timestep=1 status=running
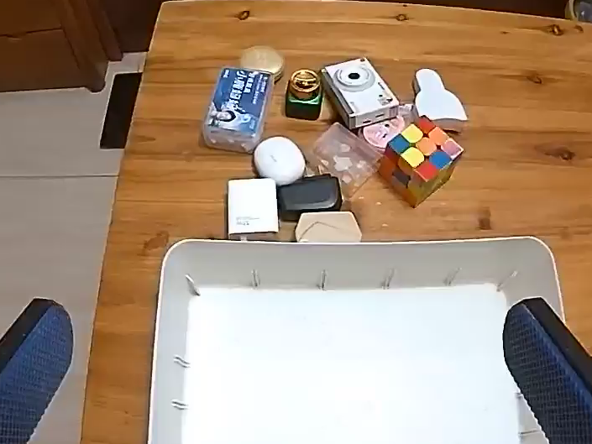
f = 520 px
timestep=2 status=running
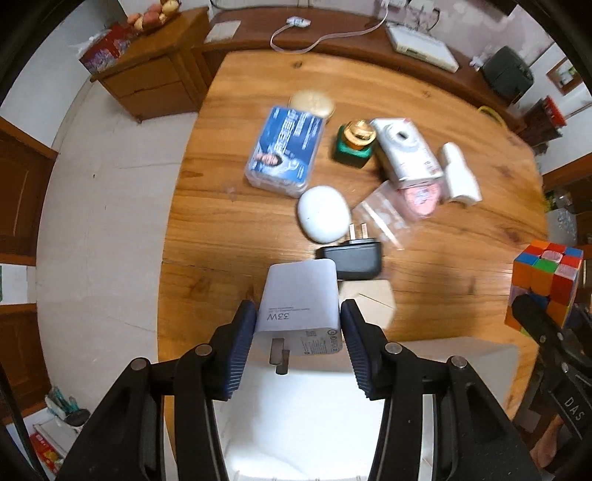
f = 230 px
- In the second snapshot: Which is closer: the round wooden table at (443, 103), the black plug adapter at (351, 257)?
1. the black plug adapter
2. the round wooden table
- 1. the black plug adapter
